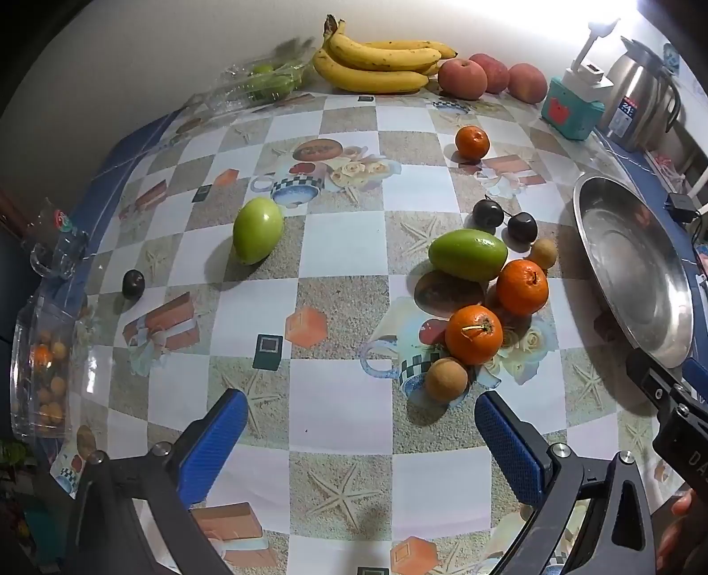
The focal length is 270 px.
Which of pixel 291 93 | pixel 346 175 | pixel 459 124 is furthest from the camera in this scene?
pixel 291 93

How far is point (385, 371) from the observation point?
0.555ft

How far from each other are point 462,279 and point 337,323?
0.323 feet

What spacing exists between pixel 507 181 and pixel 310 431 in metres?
0.288

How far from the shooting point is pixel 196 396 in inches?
6.65

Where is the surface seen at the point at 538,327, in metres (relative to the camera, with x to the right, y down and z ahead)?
(0.141, 0.028, 0.173)

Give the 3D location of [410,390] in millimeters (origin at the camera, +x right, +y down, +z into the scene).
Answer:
(36, 65, 163)

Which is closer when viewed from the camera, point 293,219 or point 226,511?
point 226,511

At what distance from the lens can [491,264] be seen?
16.7 cm

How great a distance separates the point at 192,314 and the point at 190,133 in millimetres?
333

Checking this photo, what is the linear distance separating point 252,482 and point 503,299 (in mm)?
214

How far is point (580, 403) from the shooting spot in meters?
0.142

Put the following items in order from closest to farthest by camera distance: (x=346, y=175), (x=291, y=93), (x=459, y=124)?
(x=346, y=175) → (x=459, y=124) → (x=291, y=93)

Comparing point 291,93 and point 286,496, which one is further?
point 291,93

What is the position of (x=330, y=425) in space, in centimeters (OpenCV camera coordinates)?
(-1.5, 8.7, 15.6)

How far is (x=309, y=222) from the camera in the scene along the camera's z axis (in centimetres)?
22.7

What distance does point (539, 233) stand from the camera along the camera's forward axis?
8.20 inches

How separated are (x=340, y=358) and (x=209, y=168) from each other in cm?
27.6

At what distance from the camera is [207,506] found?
0.131 metres

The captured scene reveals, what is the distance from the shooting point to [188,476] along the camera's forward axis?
5.3 cm

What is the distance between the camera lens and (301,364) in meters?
0.175

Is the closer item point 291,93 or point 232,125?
point 232,125

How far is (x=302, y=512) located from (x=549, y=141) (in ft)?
1.612
